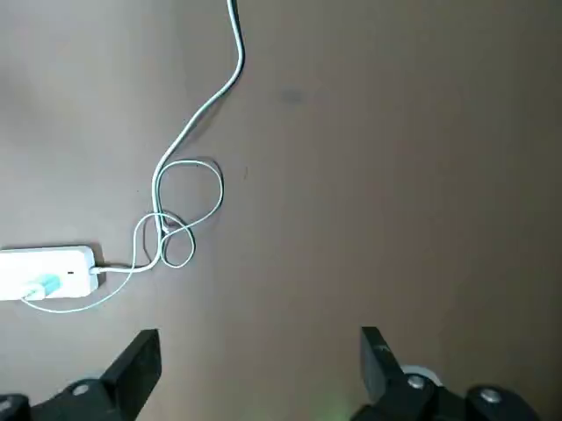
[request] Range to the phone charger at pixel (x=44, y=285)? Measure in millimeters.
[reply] 579mm
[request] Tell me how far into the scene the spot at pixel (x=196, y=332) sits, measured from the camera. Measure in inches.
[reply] 25.5in
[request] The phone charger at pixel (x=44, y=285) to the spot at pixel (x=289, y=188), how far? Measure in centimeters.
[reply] 45.4cm
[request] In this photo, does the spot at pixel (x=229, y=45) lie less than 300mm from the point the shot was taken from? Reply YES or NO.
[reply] NO
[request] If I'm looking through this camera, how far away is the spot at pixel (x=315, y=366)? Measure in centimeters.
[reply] 65.7cm
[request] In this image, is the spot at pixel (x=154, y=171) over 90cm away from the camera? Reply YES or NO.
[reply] NO
